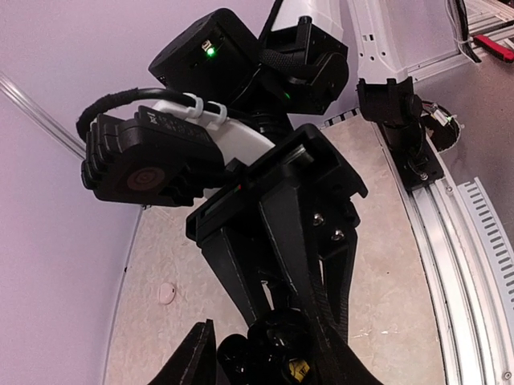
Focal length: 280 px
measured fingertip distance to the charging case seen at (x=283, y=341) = 0.4 inches
